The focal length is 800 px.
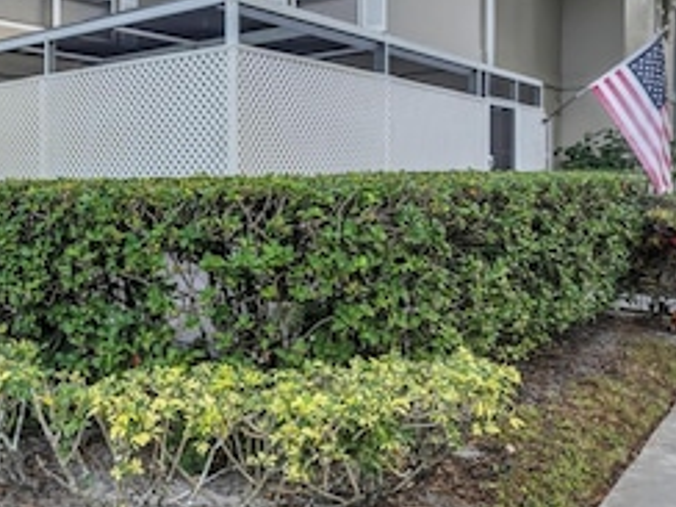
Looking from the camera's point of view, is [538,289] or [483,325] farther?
[538,289]

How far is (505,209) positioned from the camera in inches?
202

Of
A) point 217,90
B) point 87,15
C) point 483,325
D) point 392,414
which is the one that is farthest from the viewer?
point 87,15

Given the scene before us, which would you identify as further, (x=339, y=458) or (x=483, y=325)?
(x=483, y=325)

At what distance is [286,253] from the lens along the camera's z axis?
3.83 m

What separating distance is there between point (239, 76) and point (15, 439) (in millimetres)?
3218

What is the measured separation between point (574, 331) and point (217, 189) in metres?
4.25

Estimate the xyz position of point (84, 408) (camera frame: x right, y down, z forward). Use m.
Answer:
(-1.04, 0.64, 3.20)

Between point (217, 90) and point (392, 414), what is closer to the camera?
point (392, 414)

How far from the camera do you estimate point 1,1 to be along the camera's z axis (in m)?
10.0

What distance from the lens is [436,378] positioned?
11.7 ft

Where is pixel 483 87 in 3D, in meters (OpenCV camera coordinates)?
(1.68, -2.07, 10.51)

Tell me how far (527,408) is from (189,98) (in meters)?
3.12

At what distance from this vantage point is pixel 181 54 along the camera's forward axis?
19.7 feet

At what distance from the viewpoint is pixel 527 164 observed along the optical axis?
39.3 feet

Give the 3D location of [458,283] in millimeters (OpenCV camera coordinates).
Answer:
(592, 151, 4627)

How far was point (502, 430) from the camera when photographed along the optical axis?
191 inches

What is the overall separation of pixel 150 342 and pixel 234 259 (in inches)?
24.8

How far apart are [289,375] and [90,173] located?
12.6 ft

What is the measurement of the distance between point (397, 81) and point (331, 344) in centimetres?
465

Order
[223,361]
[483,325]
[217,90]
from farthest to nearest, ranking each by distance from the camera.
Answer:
1. [217,90]
2. [483,325]
3. [223,361]

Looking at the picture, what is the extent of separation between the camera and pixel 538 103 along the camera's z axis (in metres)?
12.6

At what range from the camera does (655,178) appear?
912 cm
